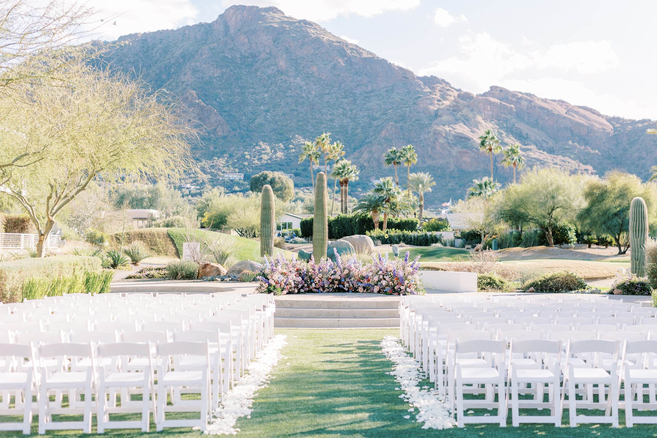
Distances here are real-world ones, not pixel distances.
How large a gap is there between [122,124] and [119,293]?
5.32m

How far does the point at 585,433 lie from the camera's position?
492cm

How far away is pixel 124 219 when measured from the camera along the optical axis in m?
30.4

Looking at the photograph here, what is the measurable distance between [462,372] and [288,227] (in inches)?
2771

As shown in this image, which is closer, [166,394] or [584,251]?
[166,394]

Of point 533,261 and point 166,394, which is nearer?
point 166,394

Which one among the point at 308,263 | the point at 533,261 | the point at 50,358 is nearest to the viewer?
the point at 50,358

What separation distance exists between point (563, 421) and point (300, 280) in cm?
997

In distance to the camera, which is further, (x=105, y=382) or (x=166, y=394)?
(x=166, y=394)

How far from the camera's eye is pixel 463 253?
42.3m

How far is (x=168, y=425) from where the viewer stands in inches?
197

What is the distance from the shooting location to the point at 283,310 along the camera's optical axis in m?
12.8

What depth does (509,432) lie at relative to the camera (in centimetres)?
494

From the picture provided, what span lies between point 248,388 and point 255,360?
1.95 metres

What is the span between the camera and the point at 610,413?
5.35 m

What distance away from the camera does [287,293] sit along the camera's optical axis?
1448 cm

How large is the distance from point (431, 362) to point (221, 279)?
550 inches

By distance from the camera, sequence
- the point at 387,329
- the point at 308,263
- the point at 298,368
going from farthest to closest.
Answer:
the point at 308,263
the point at 387,329
the point at 298,368

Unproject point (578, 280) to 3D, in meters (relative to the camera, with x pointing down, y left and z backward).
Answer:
(2.13, -8.65, -18.01)

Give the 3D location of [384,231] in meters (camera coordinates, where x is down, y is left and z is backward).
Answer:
(1.27, -5.67, -52.67)

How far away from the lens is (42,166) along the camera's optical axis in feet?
44.1

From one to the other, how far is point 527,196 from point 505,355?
40.0 m

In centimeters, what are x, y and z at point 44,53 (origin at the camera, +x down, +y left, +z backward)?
(-297, 509, -943)
